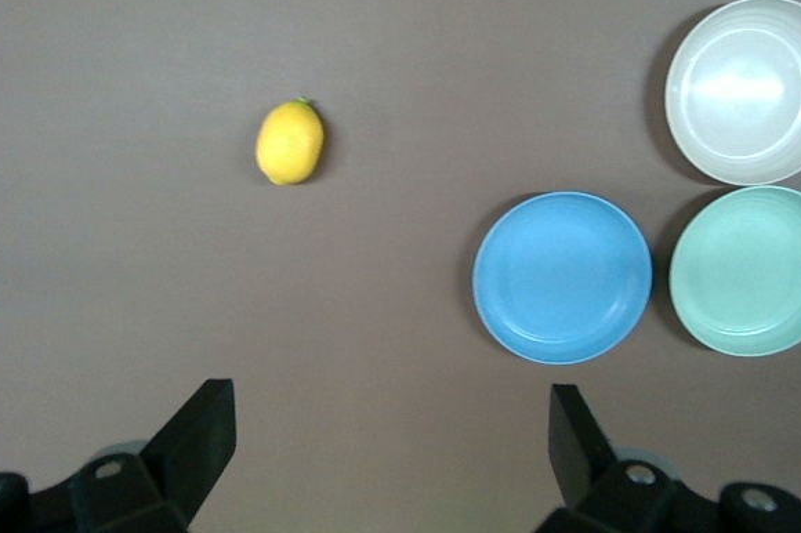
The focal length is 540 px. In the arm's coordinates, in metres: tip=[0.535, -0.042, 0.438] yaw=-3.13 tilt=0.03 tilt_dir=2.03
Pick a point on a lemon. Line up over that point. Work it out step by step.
Lemon: pixel (289, 142)
Going straight down, the gripper lands at: (412, 216)
Error right in the picture ≈ -0.119 m
Error up in the picture ≈ 0.085 m
Picture right, in the arm's axes = (cos(yaw), sin(yaw)) = (cos(-3.13), sin(-3.13)) = (-1.000, -0.012)
Picture up, in the arm's axes = (-sin(yaw), cos(yaw)) = (0.012, -1.000)
Move = error right · picture right + error up · picture up = -0.119 · (-1.000, -0.012) + 0.085 · (0.012, -1.000) = (0.120, -0.084) m
Target = tip + move = (0.535, -0.042) + (0.120, -0.084) = (0.655, -0.126) m
Length of the move = √(0.120² + (-0.084)²) = 0.146 m
Lined up before the move (within 0.02 m)? 0.146 ≥ 0.02, so no
